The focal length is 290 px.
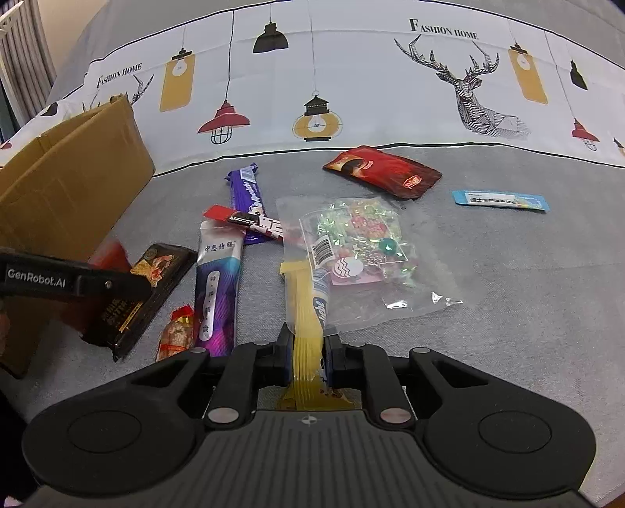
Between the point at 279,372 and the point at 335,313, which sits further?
the point at 335,313

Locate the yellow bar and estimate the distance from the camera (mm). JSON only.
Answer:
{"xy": [303, 309], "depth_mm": 138}

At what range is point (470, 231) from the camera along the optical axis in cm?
21.9

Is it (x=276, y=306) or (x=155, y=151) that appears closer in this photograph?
(x=276, y=306)

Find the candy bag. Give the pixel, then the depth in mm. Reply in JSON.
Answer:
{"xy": [363, 242], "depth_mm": 209}

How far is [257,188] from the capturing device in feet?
0.915

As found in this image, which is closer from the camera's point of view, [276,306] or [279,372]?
[279,372]

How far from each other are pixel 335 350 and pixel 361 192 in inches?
7.96

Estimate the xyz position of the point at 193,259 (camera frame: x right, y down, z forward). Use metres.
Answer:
(-0.100, -0.004, 0.231)

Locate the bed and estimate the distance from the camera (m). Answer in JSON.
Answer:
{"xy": [508, 332], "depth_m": 0.155}

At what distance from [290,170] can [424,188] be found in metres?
0.146

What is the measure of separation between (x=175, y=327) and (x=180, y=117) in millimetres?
367

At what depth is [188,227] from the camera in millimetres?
270

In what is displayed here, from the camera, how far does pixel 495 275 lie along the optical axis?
7.32 inches

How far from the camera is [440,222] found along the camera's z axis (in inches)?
9.06

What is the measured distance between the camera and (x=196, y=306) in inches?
7.28

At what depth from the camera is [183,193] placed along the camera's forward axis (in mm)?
319

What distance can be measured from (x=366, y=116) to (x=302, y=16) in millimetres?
233

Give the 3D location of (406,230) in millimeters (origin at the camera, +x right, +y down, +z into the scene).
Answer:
(76, -27, 228)

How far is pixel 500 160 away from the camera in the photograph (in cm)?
28.8

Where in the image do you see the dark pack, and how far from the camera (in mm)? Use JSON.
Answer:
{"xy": [163, 281], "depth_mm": 205}
